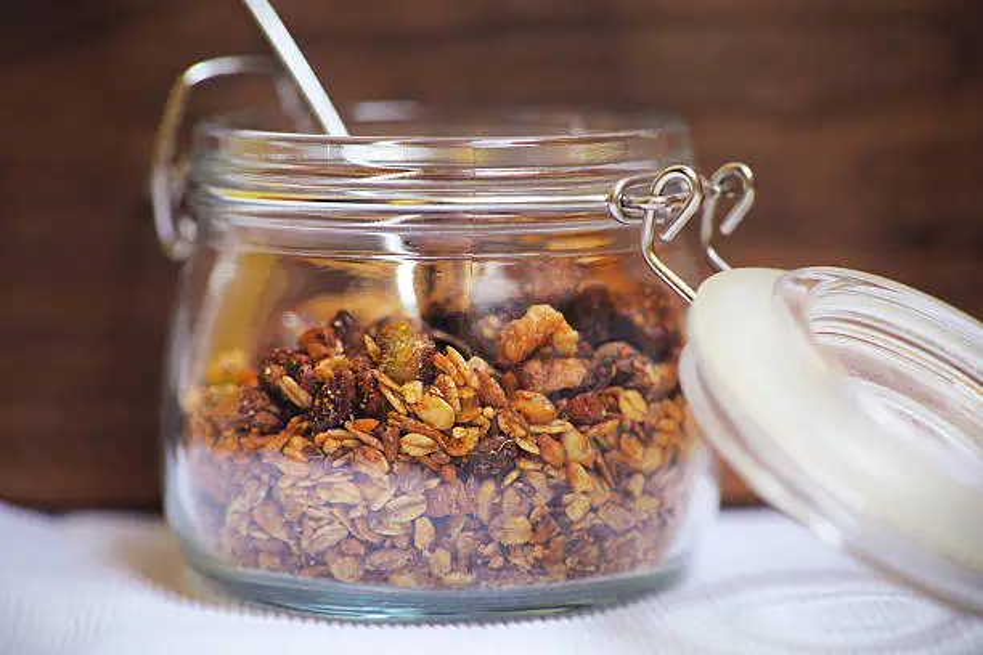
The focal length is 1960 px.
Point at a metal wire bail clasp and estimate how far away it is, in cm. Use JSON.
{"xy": [167, 146], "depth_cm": 40.8}
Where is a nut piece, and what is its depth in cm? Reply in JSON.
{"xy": [535, 334], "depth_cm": 36.0}
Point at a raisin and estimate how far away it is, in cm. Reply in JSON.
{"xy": [334, 402], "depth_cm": 35.9}
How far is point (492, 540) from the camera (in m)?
0.36
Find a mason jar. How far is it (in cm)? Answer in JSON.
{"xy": [432, 358], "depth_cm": 35.7}
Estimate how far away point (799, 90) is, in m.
0.47
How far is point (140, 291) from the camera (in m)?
0.47
